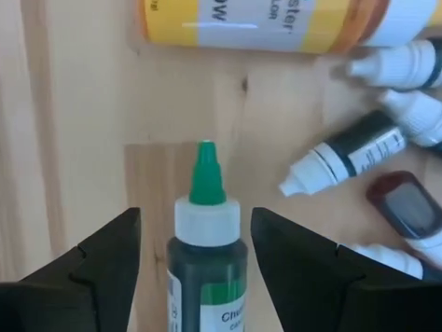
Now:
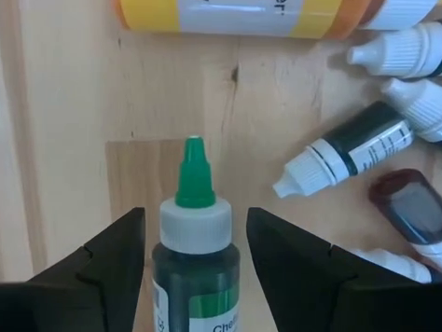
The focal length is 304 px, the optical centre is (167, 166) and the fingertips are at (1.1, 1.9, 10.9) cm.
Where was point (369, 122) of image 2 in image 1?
[367, 128]
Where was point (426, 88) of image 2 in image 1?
[418, 98]
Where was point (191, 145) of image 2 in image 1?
[204, 148]
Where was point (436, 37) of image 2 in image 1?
[426, 54]
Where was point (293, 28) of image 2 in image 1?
[299, 44]
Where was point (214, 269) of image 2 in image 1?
[223, 260]
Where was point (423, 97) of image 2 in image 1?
[415, 106]
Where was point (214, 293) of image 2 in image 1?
[223, 282]
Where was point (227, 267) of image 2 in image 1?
[236, 259]
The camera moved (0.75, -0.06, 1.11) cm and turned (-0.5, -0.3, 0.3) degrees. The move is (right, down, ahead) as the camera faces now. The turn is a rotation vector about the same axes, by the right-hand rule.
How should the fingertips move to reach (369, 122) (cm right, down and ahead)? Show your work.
Same point in image 1: (367, 128)
Lens distortion: small
With the camera's turn undone = (367, 128) rotated by (0.5, 0.3, -0.3) degrees = (369, 124)
Parallax in y = 124 − 122 = 2 px, too small to triangulate
Depth ≈ 10.4 cm
Right of the camera = (x − centre x) × depth ÷ focal length = (369 − 167) × 10.4 ÷ 304 = 6.9 cm
Down from the camera = (y − centre y) × depth ÷ focal length = (122 − 166) × 10.4 ÷ 304 = -1.5 cm
From the fingertips = (right, down, depth) − fingertips = (6.9, -1.5, 10.4) − (1.1, 1.9, 10.9) = (5.8, -3.4, -0.5) cm
Between the fingers? no
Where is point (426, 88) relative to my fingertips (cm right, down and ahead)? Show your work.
Same point in image 1: (418, 98)
Lens distortion: small
With the camera's turn undone = (418, 98) rotated by (0.5, 0.3, -0.3) degrees = (421, 94)
Parallax in y = 94 − 88 = 6 px, too small to triangulate
Depth ≈ 10.0 cm
Right of the camera ≈ 8.7 cm
Down from the camera ≈ -2.6 cm
From the fingertips = (right, down, depth) − fingertips = (8.7, -2.6, 10.0) − (1.1, 1.9, 10.9) = (7.6, -4.5, -0.9) cm
Between the fingers? no
